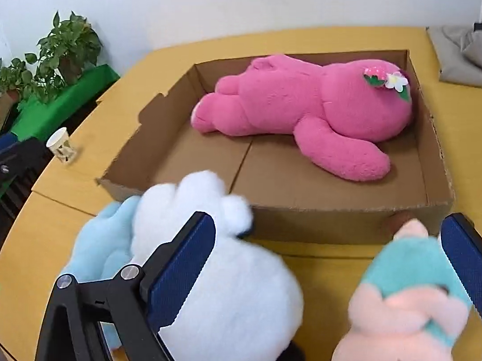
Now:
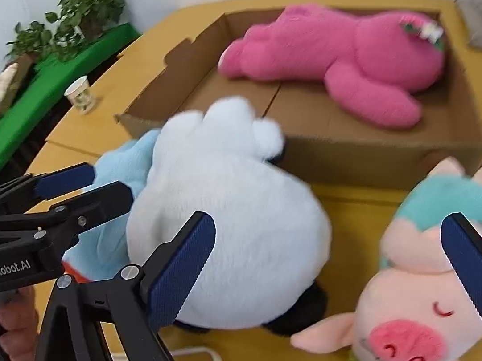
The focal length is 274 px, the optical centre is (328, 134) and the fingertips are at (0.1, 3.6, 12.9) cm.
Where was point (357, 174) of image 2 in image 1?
[327, 234]
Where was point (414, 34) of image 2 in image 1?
[380, 85]
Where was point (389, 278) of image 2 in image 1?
[355, 342]
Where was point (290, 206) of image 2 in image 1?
[260, 283]
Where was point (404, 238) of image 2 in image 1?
[368, 305]
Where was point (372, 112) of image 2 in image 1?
[340, 167]
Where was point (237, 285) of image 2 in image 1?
[221, 353]
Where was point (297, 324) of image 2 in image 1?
out of view
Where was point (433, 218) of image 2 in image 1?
[396, 285]
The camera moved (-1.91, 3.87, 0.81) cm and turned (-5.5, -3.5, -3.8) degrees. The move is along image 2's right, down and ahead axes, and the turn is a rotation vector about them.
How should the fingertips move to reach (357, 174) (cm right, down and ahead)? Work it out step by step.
Same point in image 1: (327, 234)
Lens distortion: too large to triangulate
Depth by eye ≈ 27.7 cm
Right of the camera ≈ 3.0 cm
Down from the camera ≈ 4.2 cm
From the fingertips = (right, down, depth) − fingertips = (3.0, 4.2, 27.7) − (0.1, 3.6, 12.9) = (2.9, 0.6, 14.8) cm
Is that point where the fingertips would close? no
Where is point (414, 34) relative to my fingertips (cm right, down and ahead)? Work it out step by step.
Same point in image 1: (380, 85)
Lens distortion: too large to triangulate
Depth by eye ≈ 31.2 cm
Right of the camera ≈ 10.7 cm
Down from the camera ≈ -12.5 cm
From the fingertips = (right, down, depth) − fingertips = (10.7, -12.5, 31.2) − (0.1, 3.6, 12.9) = (10.6, -16.1, 18.3) cm
Is that point where the fingertips would close? no
